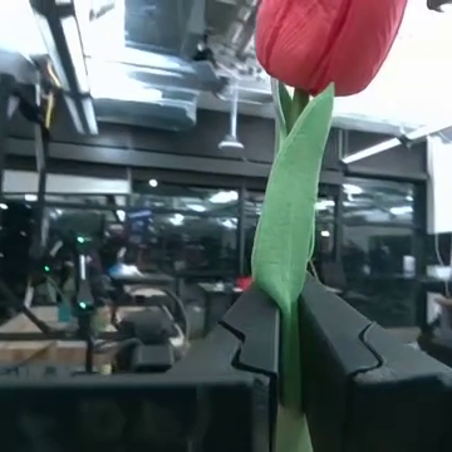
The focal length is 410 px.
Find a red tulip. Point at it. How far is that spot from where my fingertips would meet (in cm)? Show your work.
Where the fingertips would meet: at (293, 291), depth ≈ 10.9 cm
Red tulip: at (329, 37), depth ≈ 9.7 cm
Forward = object depth − fingertip depth = 9.7 − 10.9 = -1.2 cm
Right of the fingertips ≈ 0.8 cm
Down from the fingertips ≈ -6.3 cm
Total distance = √(forward² + right² + down²) = √((-1.2)² + 0.8² + (-6.3)²) = 6.5 cm
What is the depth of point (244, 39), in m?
3.16
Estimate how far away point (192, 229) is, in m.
4.89
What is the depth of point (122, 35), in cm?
299.5
